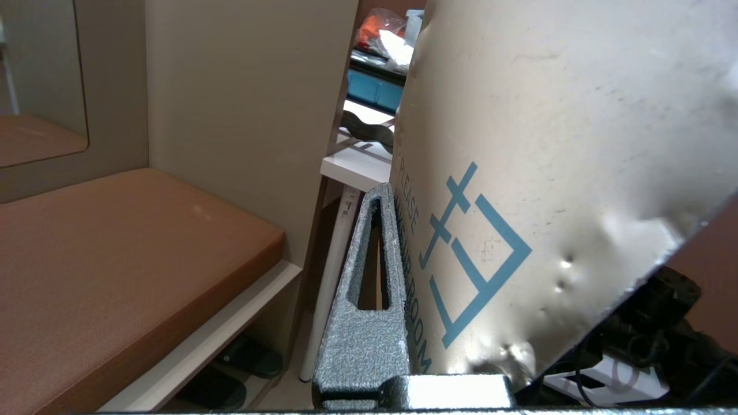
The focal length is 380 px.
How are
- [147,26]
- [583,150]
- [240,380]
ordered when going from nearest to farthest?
[583,150], [147,26], [240,380]

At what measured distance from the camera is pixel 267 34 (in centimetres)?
72.1

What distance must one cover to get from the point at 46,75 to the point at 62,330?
545 millimetres

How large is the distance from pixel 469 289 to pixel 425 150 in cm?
4.1

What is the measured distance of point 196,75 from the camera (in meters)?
0.813

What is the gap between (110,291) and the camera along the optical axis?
57.3 cm

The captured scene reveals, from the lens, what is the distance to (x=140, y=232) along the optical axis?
0.711m

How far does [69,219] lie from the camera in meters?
0.688

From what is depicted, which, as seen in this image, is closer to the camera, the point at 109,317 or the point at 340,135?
the point at 109,317

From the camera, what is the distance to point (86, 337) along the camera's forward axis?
498 mm

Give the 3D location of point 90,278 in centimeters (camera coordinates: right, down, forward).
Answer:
(-44.1, 10.3, 58.5)

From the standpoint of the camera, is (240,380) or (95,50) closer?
(95,50)

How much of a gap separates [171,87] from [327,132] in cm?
39.9

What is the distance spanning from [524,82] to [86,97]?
941 mm

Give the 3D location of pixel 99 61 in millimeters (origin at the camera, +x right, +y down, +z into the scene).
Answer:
(-551, -306, 754)

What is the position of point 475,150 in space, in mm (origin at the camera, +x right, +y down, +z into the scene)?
(23, -14, 83)

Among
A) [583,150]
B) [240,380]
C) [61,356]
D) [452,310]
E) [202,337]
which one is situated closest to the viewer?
[583,150]

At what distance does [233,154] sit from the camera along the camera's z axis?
2.806 ft

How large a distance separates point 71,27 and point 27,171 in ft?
0.932

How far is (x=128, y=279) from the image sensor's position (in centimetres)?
60.5

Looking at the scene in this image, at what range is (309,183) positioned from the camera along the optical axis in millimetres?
811

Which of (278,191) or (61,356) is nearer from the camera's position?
(61,356)

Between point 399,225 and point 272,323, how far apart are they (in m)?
0.974
